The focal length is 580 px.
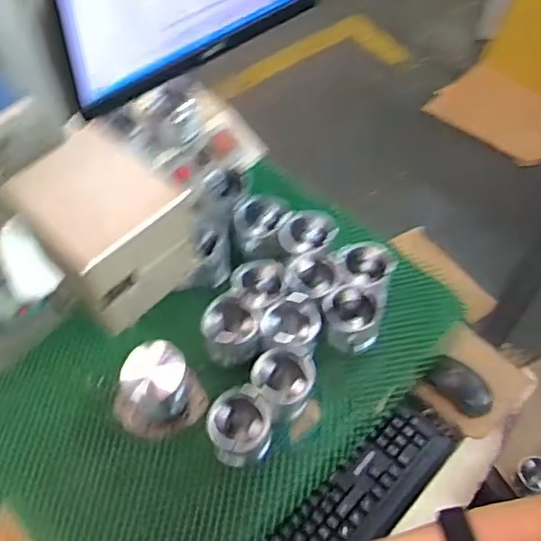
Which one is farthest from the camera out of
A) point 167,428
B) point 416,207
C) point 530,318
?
point 416,207

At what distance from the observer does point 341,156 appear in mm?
1890

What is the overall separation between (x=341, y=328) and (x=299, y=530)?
28.3 cm

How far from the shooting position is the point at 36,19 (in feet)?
2.152

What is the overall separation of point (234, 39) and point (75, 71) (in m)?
0.264

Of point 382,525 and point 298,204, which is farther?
point 298,204

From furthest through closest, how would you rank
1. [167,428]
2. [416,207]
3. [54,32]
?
[416,207] > [167,428] > [54,32]

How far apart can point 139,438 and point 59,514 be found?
0.137 m

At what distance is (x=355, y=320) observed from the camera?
817 millimetres

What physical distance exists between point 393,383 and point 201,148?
51.7 cm

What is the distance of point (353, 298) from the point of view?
0.841 meters

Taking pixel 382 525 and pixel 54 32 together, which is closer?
pixel 54 32

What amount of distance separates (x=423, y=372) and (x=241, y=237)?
34.5 cm

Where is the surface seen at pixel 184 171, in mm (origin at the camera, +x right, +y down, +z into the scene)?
(-151, -171, 1031)

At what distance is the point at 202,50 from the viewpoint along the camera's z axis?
0.836m

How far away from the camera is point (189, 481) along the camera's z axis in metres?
0.727

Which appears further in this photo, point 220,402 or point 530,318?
point 530,318

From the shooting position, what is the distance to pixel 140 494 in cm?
72.0

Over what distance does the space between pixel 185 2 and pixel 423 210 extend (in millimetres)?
1251

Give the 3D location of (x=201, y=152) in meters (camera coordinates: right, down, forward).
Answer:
(-0.122, -0.203, 1.040)

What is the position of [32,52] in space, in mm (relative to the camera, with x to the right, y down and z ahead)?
(-266, -242, 663)

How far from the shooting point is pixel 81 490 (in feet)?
2.351

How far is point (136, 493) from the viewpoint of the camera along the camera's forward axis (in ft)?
2.362
